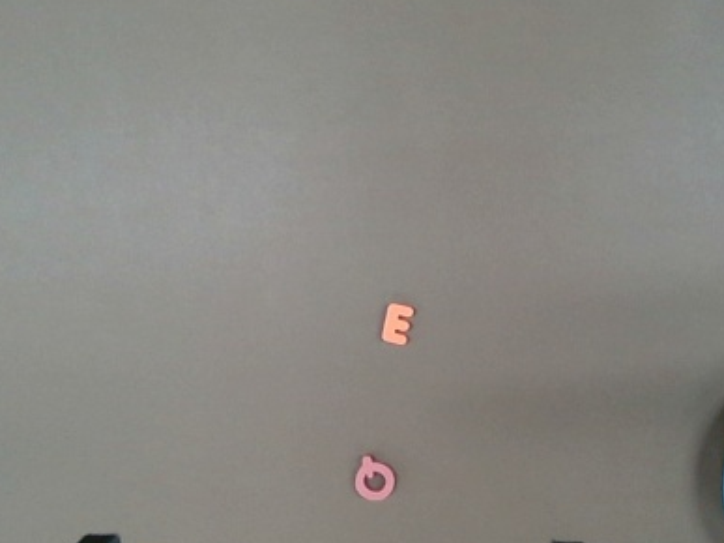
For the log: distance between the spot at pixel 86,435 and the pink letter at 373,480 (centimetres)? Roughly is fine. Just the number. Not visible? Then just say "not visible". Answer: 25
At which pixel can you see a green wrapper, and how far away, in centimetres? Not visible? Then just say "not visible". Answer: not visible
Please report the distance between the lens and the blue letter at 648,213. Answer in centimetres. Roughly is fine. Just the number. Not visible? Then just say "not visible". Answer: not visible
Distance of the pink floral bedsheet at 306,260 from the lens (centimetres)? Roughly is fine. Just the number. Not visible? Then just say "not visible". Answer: not visible
